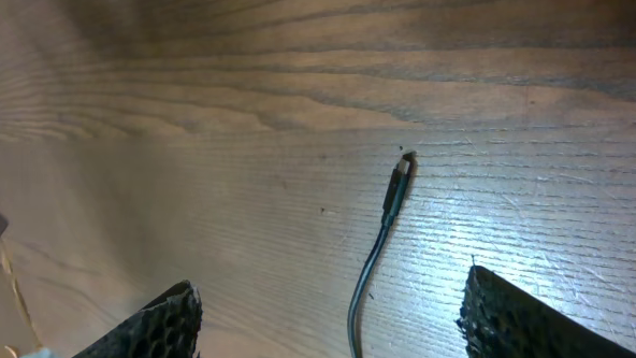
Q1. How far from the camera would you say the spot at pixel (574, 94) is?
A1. From the lens, the spot at pixel (574, 94) is about 5.3 in away.

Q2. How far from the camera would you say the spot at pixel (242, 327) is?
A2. From the lens, the spot at pixel (242, 327) is about 12.1 in away.

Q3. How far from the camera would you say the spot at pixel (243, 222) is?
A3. From the lens, the spot at pixel (243, 222) is about 10.5 in away.

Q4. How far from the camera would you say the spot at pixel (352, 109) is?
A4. From the lens, the spot at pixel (352, 109) is about 7.5 in away.

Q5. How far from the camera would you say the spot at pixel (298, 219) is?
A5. From the lens, the spot at pixel (298, 219) is about 9.3 in away.

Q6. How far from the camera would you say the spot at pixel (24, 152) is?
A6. From the lens, the spot at pixel (24, 152) is about 19.4 in away.

